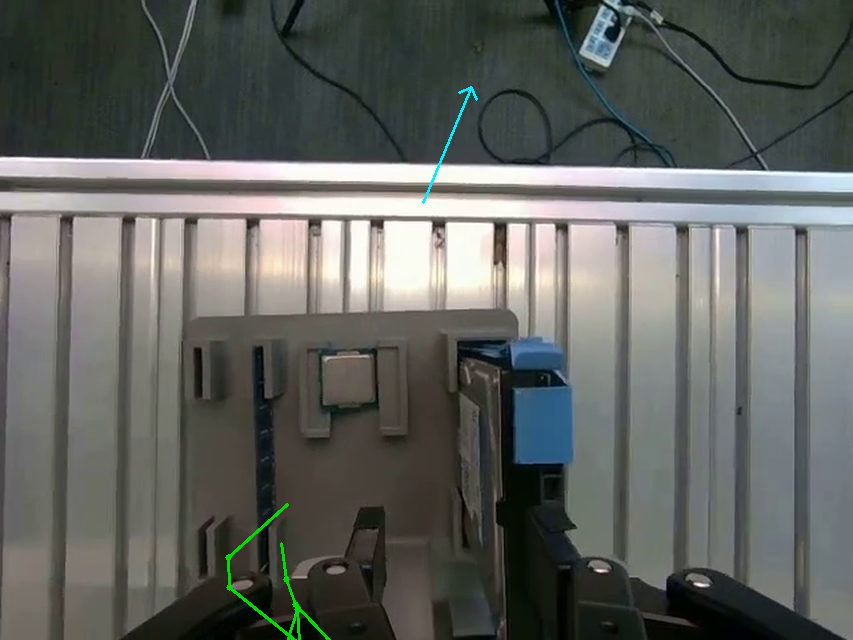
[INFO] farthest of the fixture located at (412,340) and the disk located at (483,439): the fixture
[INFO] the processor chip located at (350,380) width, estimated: 0.032 metres
